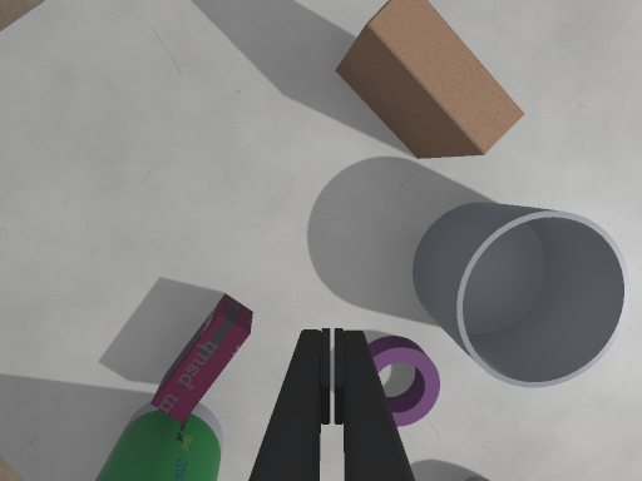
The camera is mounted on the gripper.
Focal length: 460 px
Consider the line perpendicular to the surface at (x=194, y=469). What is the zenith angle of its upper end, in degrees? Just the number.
90
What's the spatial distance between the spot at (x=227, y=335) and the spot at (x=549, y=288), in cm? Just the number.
19
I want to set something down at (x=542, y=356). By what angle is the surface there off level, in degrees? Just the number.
89
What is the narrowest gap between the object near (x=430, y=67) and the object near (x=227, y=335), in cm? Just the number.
13
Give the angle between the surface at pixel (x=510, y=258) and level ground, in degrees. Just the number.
0
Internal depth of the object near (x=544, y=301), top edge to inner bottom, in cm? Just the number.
6
